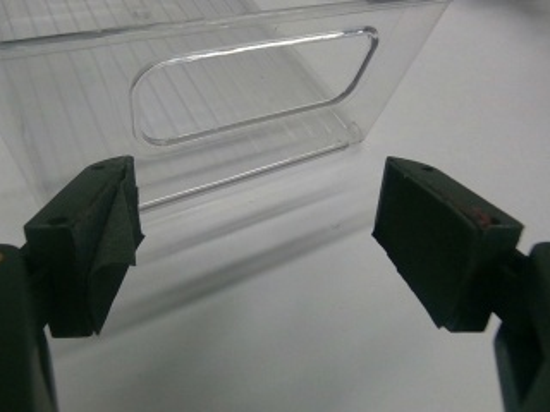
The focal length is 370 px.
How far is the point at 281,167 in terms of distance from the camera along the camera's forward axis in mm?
178

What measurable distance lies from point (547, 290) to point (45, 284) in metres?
0.091

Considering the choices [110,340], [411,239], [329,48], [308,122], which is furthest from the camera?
[329,48]

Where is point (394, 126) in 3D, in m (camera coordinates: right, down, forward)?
(0.066, -0.045, 0.215)

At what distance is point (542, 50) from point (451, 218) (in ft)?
0.996

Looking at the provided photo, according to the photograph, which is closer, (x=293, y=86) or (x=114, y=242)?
(x=114, y=242)

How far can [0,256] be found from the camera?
6.8cm

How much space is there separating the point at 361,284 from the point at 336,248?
0.018 m

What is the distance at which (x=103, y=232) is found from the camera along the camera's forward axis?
8.2 centimetres

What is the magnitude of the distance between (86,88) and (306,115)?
0.131 meters

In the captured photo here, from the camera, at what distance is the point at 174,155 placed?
167 mm

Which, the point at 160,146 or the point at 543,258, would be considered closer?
the point at 543,258

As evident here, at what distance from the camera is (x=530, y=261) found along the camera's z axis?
2.96 inches

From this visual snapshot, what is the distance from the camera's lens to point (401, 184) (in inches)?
3.98

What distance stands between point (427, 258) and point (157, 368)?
90 millimetres

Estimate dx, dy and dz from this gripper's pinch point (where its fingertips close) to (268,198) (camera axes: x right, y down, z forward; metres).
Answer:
(0.002, 0.001, 0.060)

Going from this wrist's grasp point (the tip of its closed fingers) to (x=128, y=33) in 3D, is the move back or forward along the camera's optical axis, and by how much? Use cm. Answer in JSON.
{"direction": "back", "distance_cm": 2.7}

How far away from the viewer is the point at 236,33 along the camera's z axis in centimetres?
10.0

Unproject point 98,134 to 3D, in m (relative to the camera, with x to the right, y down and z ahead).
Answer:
(-0.051, -0.021, 0.103)

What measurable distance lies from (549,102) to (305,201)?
0.670 ft

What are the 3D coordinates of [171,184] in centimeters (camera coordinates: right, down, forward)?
(-4.5, -0.9, 15.8)

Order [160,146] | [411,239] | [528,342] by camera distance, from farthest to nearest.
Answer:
1. [160,146]
2. [411,239]
3. [528,342]

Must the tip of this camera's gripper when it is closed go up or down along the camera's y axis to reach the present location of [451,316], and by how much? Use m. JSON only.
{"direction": "down", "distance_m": 0.029}

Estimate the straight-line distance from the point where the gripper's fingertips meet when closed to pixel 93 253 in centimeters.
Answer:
4.8

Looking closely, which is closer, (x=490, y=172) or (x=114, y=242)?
(x=114, y=242)

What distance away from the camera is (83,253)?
7.2 centimetres

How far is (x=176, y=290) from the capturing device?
0.443 feet
